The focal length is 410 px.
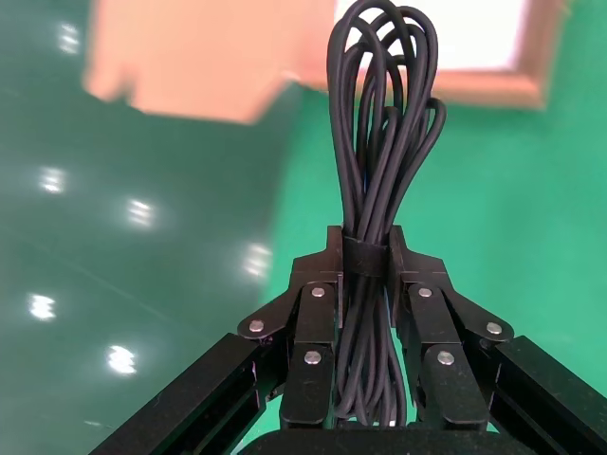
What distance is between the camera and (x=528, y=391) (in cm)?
8.8

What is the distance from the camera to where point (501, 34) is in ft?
0.95

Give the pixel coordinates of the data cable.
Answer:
(378,181)

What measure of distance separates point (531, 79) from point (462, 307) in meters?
0.24

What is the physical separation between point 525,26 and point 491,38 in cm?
2.4

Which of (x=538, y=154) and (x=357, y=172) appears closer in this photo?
(x=357, y=172)

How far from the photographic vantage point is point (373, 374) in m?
0.16

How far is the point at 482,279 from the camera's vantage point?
311 millimetres

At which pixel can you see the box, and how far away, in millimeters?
(500,85), 294 millimeters

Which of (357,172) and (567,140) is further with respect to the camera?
(567,140)

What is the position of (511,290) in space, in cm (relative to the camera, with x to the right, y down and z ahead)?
(15.8, 4.8, 29.8)

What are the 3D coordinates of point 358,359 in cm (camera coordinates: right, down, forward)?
(2.1, 5.0, 15.4)

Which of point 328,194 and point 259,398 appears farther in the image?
point 328,194

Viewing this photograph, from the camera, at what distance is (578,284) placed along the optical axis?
0.27 metres

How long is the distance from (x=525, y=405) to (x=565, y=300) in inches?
9.17

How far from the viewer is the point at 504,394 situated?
96 mm

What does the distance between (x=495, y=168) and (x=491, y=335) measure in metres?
0.23

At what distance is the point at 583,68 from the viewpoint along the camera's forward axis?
0.869 ft

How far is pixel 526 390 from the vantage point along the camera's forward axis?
88mm
